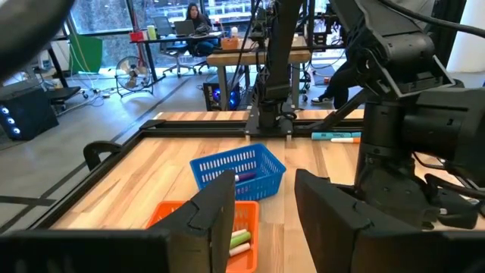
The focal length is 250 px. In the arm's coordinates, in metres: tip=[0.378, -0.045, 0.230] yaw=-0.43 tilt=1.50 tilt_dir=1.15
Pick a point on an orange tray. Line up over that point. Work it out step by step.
Orange tray: pixel (241, 262)
Spot straight below the gripper: below the picture
Gap right in the picture ≈ -0.039 m
Gap up in the picture ≈ 0.146 m
Picture right, in the arm's axes = (cos(yaw), sin(yaw)) = (cos(-0.43), sin(-0.43)) = (0.909, -0.417)
Picture up, in the arm's axes = (-sin(yaw), cos(yaw)) = (0.417, 0.909)
Move = gap right × picture right + gap up × picture up = -0.039 × (0.909, -0.417) + 0.146 × (0.417, 0.909) = (0.025, 0.149) m
Goal = tip + move = (0.378, -0.045) + (0.025, 0.149) = (0.403, 0.104) m
Length of the move = √(0.025² + 0.149²) = 0.151 m
Lined up to begin with (within 0.02 m)? 0.151 ≥ 0.02, so no
